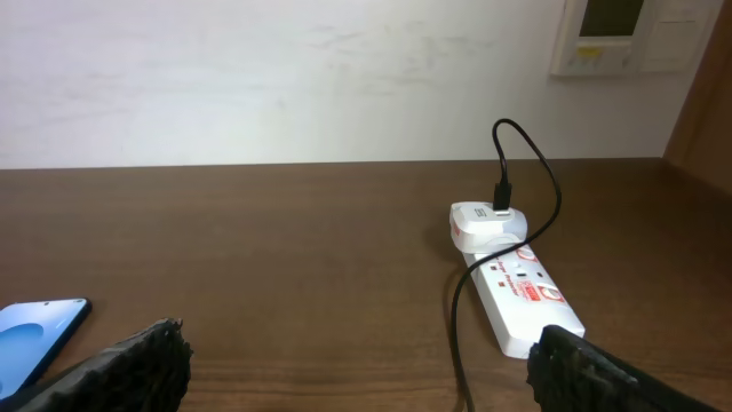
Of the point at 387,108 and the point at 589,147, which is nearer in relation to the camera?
the point at 387,108

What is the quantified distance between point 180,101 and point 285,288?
0.375m

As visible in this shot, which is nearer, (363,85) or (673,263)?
(673,263)

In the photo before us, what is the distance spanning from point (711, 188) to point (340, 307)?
578mm

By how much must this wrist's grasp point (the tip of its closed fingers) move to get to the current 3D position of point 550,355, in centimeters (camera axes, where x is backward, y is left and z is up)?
(0.7, -4.5, -0.1)

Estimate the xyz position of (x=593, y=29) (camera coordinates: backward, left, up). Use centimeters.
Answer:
(-52.3, -32.8, 25.0)

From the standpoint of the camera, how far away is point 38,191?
0.534 m

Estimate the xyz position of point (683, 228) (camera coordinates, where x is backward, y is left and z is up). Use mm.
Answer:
(-447, -390, -29)

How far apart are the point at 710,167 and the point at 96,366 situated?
764 millimetres

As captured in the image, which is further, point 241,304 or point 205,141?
point 205,141

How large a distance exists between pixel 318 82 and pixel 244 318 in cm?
36.9

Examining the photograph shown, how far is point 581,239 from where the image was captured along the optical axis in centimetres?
42.5

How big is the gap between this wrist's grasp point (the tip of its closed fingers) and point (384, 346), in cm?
21.9

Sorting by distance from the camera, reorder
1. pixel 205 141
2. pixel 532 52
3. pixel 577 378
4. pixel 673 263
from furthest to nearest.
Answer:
pixel 205 141
pixel 532 52
pixel 673 263
pixel 577 378

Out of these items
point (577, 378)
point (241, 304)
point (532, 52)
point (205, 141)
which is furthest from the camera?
point (205, 141)

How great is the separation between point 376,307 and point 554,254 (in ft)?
0.689

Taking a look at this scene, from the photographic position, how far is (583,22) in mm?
519

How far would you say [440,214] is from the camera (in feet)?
1.558

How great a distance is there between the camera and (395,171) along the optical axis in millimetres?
592

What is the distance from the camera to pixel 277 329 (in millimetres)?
314

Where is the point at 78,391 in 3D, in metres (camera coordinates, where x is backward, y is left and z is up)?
(-0.061, 0.047, -0.031)

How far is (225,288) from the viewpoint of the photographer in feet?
1.172

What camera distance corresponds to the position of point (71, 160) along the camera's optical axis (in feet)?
1.977

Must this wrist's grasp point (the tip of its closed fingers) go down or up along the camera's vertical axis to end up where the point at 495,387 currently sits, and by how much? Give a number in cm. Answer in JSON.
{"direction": "down", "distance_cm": 9.7}

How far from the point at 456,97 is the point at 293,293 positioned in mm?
398

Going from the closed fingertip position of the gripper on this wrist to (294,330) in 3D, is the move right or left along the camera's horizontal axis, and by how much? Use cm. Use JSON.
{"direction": "left", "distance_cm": 5.7}

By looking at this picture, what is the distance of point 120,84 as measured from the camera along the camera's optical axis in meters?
0.547
